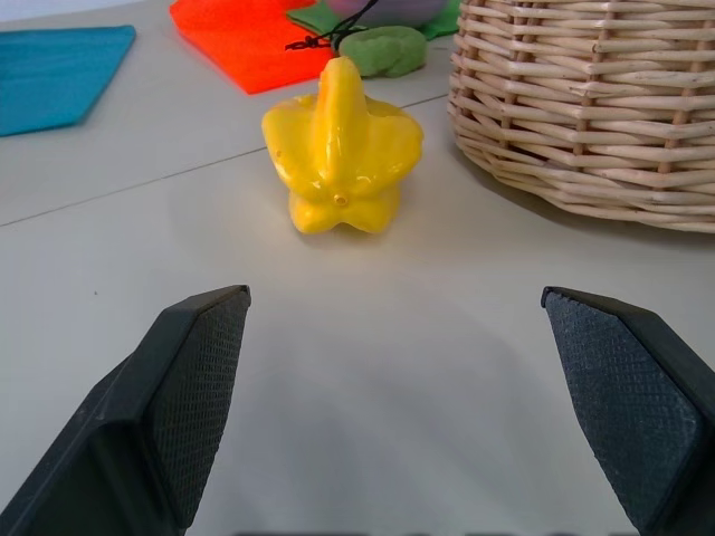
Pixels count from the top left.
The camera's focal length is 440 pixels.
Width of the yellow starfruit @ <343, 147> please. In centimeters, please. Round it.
I'd say 7 centimeters.
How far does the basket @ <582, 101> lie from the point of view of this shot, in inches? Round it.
Depth: 7 inches.
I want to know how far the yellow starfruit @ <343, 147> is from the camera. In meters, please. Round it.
0.17 meters or so.
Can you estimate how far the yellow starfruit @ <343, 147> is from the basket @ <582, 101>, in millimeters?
My estimate is 94 millimeters.
